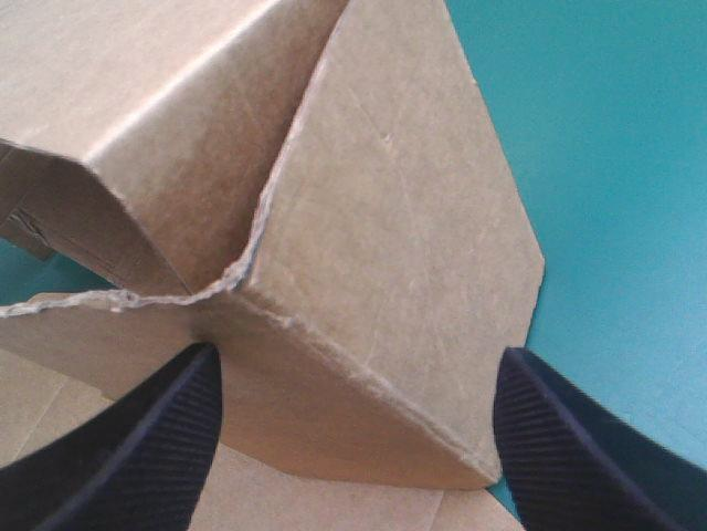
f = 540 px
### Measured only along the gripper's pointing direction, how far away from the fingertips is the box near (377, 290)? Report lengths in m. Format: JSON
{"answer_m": 0.021}

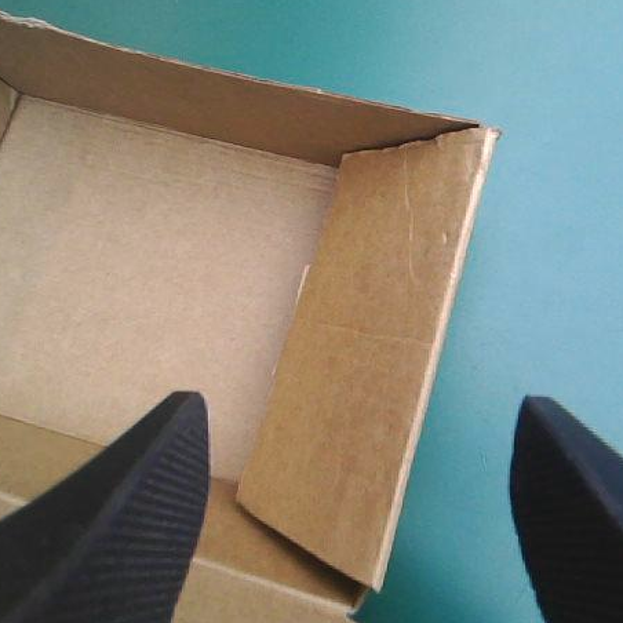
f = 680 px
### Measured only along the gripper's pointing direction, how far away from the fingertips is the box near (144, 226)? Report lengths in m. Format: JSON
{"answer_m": 0.259}

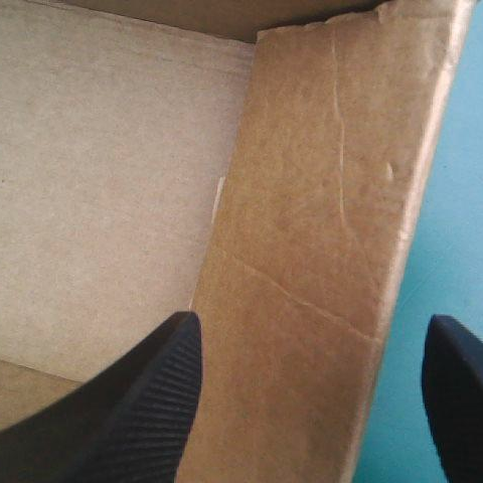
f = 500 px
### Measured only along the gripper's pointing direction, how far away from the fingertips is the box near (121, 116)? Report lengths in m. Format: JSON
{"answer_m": 0.134}

